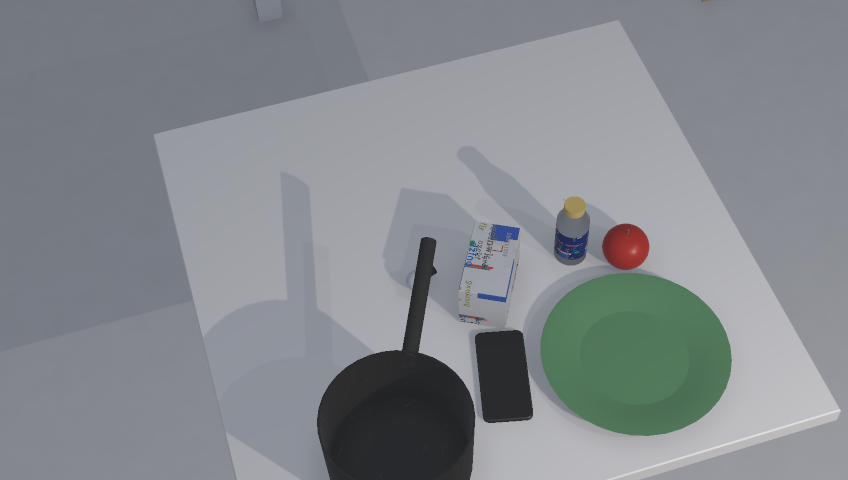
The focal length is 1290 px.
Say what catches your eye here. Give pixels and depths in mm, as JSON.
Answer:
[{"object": "pot", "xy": [399, 408], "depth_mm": 1757}, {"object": "phone", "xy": [503, 376], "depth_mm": 1776}]

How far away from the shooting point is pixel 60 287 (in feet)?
9.575

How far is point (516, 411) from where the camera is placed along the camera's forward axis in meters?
1.744

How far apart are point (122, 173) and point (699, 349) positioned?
175.4cm

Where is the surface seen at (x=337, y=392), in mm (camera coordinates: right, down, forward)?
(-113, 199, 1681)

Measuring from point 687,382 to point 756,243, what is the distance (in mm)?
1244

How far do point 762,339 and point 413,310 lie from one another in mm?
502

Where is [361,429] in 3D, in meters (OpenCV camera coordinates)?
(-0.084, 0.256, 1.740)

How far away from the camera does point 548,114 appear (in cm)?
206.9

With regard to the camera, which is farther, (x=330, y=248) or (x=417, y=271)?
(x=330, y=248)

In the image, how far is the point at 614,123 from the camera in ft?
6.735

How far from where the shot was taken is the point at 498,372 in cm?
178.0

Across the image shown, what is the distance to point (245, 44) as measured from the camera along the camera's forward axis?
132.14 inches

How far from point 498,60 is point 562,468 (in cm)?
74.8

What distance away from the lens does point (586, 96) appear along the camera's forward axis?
2.089m

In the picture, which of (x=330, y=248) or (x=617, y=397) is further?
(x=330, y=248)

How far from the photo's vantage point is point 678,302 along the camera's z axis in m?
1.832
